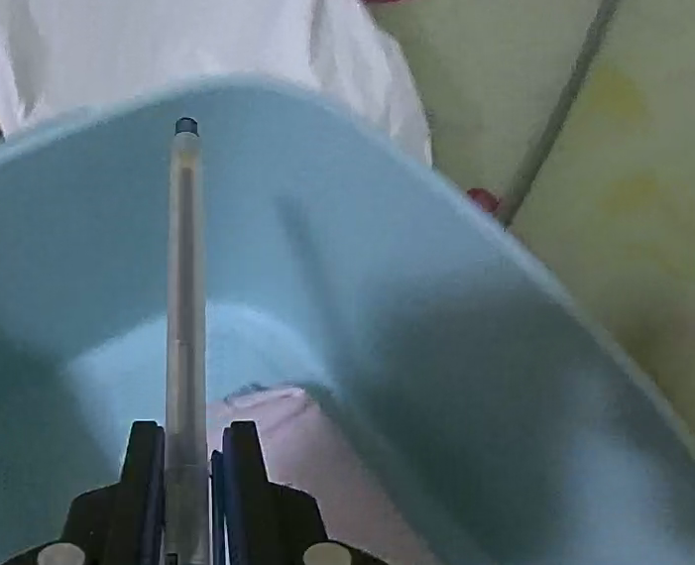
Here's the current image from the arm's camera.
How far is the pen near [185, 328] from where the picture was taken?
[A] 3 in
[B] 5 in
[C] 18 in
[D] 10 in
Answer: [B] 5 in
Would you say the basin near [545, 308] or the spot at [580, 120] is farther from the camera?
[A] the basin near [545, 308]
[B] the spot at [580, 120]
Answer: [B] the spot at [580, 120]
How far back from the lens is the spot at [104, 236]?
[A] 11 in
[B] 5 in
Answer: [A] 11 in
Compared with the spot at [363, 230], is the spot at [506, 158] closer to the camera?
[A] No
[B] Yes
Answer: [A] No
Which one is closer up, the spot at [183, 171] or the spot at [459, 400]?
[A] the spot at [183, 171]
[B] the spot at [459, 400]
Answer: [A] the spot at [183, 171]
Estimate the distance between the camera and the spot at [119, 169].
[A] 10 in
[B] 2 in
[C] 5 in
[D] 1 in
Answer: [A] 10 in
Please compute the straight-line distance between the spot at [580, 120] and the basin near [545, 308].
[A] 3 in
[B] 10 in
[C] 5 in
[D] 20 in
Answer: [D] 20 in
